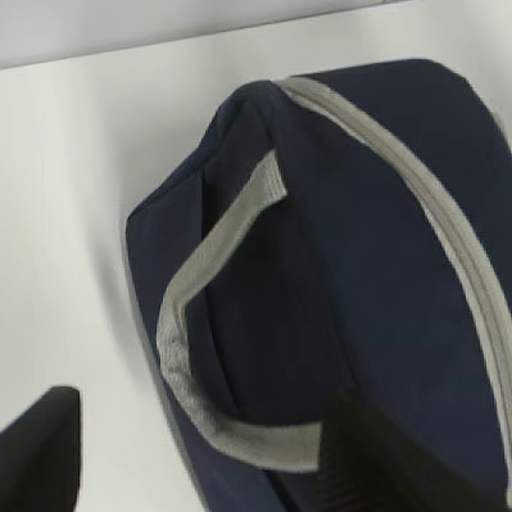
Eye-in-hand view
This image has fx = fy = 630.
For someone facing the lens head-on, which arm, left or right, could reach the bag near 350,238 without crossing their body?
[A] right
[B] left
B
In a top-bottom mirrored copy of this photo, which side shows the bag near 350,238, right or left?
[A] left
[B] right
B
